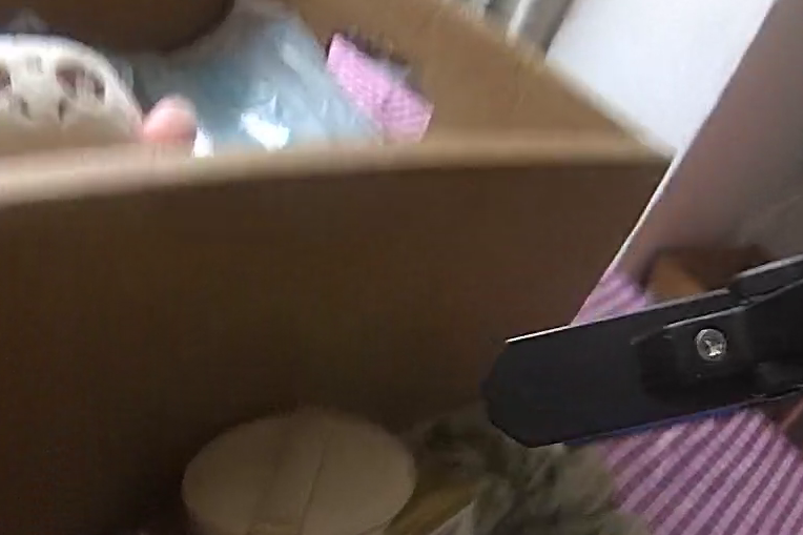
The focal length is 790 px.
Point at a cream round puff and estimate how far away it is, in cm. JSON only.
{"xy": [301, 478], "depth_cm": 15.3}
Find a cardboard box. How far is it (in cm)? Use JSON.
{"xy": [76, 319], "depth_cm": 12.9}
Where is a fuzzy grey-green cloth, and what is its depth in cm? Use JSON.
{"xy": [526, 518], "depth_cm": 21.5}
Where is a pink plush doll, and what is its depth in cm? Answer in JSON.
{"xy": [11, 105], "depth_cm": 18.9}
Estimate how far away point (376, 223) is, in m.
0.160
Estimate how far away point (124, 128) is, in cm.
21.6
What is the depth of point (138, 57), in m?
0.359
